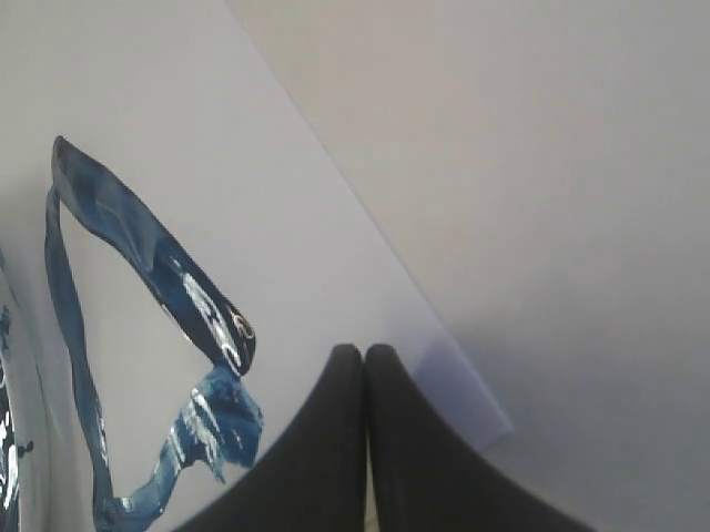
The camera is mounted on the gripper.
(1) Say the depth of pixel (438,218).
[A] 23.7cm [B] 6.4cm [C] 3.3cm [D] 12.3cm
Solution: [D]
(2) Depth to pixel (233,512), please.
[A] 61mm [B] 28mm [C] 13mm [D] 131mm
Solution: [A]
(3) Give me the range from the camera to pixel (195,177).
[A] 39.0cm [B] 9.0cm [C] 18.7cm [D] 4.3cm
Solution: [C]
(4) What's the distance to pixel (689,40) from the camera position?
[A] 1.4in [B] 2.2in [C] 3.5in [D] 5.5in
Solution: [C]
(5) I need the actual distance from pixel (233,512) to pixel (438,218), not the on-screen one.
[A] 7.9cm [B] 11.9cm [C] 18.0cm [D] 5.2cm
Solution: [A]
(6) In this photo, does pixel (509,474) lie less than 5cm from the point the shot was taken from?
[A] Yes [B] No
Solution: [B]
